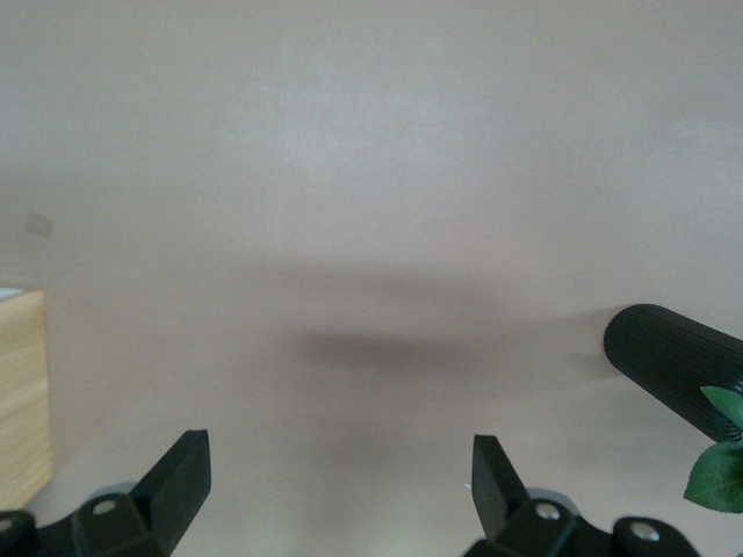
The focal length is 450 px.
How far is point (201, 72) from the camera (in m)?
0.489
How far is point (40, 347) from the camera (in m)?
0.538
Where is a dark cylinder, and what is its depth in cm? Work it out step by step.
Pixel: (671, 354)
Endpoints: (661, 400), (712, 329)
Span in the image = √((712 − 661)² + (400 − 329)²) = 87 px
Real span ≈ 8.4 cm
Distance from the camera = focal length × real span ÷ span in the image = 450 × 8.4 ÷ 87 = 43.4 cm
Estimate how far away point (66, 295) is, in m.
0.537
